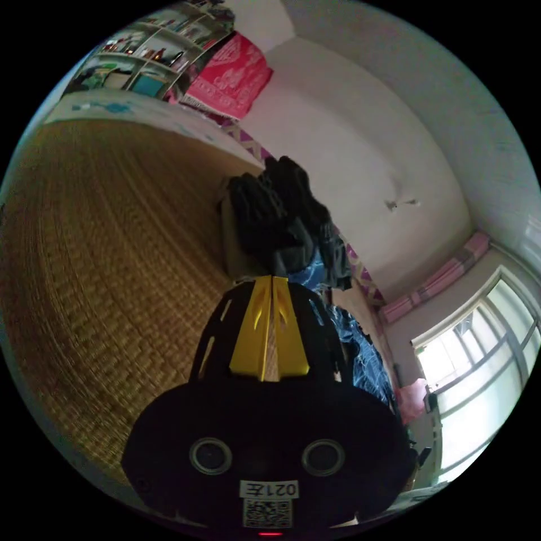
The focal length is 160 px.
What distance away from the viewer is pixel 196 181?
0.674 feet

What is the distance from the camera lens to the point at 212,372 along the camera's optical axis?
0.058m

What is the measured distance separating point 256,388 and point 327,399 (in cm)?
2.6

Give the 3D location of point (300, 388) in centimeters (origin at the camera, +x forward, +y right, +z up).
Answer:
(4.9, 1.0, -4.1)

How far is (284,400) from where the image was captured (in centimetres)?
4.5

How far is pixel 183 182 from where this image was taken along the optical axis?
183 millimetres

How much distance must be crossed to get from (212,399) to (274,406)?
0.074ft

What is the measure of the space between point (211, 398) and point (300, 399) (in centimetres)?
3.2

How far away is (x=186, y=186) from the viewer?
0.185 meters

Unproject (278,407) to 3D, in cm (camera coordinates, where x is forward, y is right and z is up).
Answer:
(4.3, 0.1, -4.5)

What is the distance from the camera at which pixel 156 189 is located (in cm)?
14.1

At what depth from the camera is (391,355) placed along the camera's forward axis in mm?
1960

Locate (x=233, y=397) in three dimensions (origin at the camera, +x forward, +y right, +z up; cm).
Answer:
(4.6, -1.5, -4.3)

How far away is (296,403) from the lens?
44 mm

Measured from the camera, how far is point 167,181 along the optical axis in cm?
15.7
